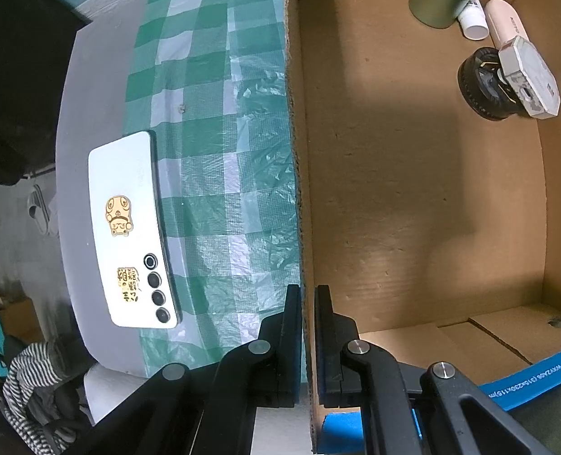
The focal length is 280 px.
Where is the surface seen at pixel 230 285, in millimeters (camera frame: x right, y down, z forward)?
(-37, 42, 196)

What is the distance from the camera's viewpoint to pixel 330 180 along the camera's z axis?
0.18 metres

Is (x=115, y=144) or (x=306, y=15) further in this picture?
(x=115, y=144)

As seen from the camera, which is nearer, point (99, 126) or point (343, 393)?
point (343, 393)

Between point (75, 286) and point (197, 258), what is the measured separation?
151 mm

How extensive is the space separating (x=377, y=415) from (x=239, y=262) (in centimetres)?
15.4

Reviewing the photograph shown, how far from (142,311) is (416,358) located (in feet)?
0.68

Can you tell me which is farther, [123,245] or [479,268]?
[123,245]

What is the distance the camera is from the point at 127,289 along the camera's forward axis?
203 mm

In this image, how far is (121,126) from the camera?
0.20 meters

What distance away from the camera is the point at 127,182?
0.645 ft

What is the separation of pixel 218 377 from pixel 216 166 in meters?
0.15

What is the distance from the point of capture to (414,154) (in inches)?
6.86

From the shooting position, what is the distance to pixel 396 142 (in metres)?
0.17

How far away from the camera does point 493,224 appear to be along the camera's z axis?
16.9 cm

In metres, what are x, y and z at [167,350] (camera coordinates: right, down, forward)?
(-0.098, 0.106, 0.208)

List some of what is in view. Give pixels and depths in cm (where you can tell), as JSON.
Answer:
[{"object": "table", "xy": [216, 142], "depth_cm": 19.1}, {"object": "angular case", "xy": [530, 77]}, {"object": "checked tablecloth", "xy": [225, 196], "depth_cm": 19.2}]

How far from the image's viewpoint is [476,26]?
139 millimetres
